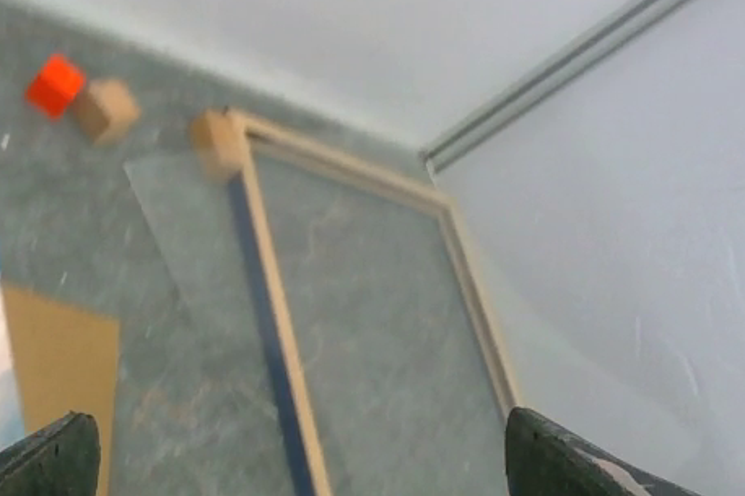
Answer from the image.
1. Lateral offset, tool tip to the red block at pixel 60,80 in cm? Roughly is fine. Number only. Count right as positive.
-16
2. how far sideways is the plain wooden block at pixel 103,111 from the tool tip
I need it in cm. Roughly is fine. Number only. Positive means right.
-13
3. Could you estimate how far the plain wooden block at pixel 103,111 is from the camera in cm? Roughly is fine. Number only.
47
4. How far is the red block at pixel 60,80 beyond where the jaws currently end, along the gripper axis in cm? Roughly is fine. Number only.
35
